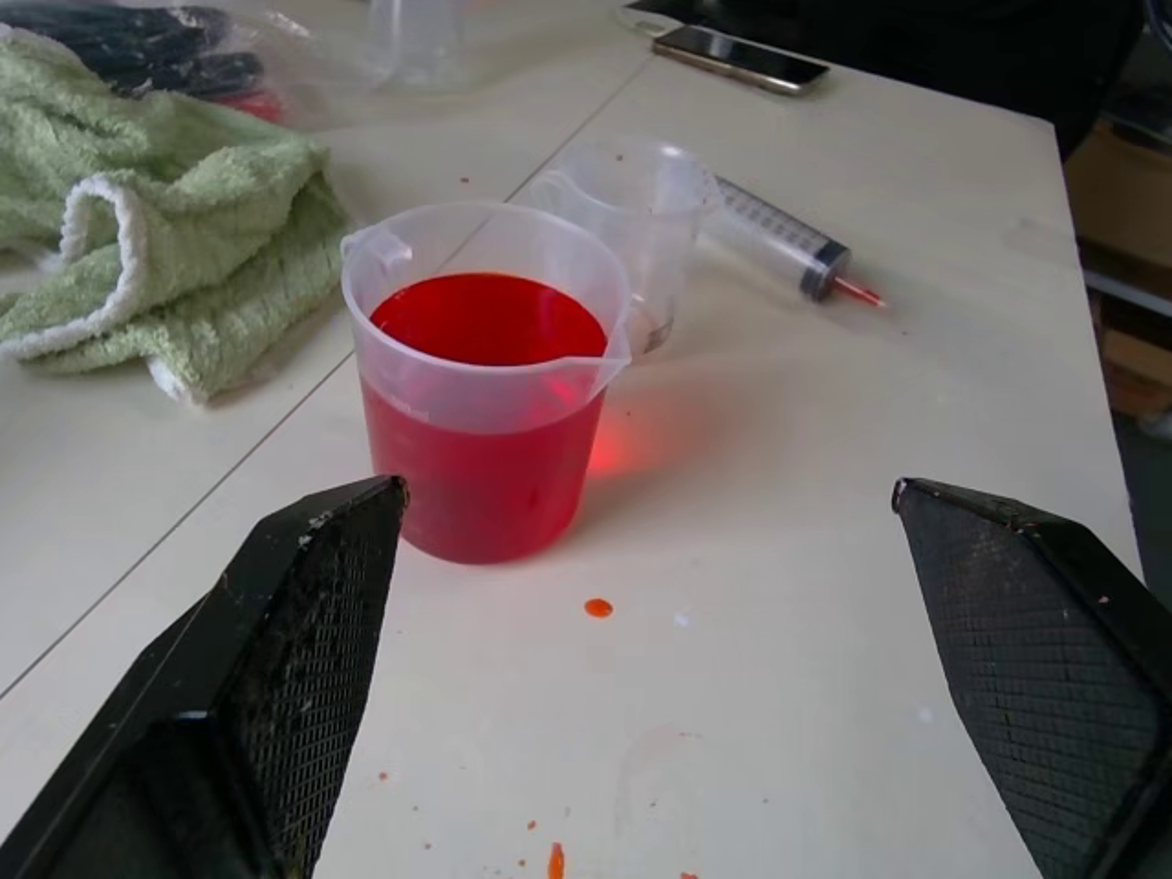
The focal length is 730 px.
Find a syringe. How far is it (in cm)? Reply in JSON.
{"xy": [755, 227], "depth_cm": 43.9}
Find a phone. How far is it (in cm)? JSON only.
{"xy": [775, 72], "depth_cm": 68.7}
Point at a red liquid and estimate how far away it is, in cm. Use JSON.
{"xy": [495, 495], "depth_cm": 25.3}
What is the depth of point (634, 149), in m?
0.360
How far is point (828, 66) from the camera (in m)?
0.709
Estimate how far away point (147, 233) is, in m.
0.306
